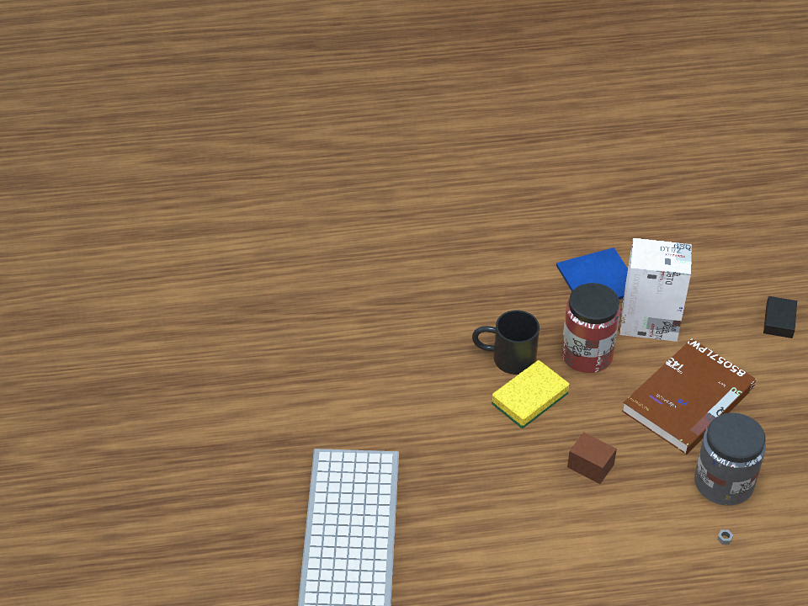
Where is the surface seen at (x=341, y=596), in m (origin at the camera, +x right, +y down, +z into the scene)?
(-0.088, 0.411, 2.069)

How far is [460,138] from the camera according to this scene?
2.756 meters

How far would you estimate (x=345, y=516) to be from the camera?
216.1 cm

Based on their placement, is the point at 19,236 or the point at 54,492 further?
the point at 19,236

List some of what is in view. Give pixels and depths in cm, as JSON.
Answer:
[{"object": "keyboard", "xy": [350, 528], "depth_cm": 214.9}, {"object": "sponge", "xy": [530, 394], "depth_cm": 230.5}]

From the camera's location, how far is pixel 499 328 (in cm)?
236.2

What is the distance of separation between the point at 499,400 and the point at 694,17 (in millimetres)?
1115

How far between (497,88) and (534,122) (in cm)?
12.0

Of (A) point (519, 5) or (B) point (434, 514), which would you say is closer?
(B) point (434, 514)

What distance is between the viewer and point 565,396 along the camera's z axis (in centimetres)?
233.5

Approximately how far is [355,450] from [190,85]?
95.7cm

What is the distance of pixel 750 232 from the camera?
258.5 cm

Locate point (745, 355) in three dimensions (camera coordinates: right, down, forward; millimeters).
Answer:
(553, 85, 2393)

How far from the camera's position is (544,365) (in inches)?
92.31

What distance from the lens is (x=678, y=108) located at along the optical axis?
2.814 m

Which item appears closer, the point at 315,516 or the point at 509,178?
the point at 315,516

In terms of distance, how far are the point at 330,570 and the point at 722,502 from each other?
0.588 meters

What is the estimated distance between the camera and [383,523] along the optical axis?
2152 millimetres
